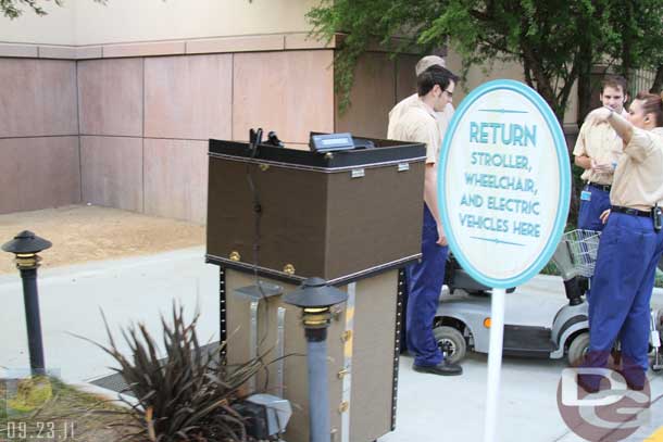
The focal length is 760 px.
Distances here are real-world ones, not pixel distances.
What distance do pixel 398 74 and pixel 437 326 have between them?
5.65 meters

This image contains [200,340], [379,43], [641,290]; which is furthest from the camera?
[379,43]

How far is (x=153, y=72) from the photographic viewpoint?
12.1 m

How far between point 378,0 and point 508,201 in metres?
6.12

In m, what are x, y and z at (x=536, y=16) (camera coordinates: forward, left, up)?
(9.03, -2.42, 2.41)

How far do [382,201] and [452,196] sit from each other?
0.41 m

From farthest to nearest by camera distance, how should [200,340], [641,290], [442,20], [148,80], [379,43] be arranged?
[148,80] → [379,43] → [442,20] → [200,340] → [641,290]

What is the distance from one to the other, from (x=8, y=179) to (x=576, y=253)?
10216 millimetres

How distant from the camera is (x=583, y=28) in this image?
29.2 feet

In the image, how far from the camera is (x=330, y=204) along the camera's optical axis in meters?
3.43

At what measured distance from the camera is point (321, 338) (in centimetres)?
329

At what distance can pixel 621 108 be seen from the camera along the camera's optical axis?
21.3 ft

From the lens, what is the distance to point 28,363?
541cm

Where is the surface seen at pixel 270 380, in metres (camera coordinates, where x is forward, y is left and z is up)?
(3.75, 0.30, -0.78)

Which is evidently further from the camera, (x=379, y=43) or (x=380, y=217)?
(x=379, y=43)

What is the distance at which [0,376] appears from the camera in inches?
201

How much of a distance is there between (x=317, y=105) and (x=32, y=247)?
5.79m

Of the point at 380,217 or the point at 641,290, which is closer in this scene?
the point at 380,217

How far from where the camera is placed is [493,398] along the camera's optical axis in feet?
11.2

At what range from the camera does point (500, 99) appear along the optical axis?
3.33m

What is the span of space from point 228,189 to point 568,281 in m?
2.85

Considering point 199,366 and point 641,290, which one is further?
point 641,290

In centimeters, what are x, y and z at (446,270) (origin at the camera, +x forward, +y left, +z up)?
(573, -86, -37)
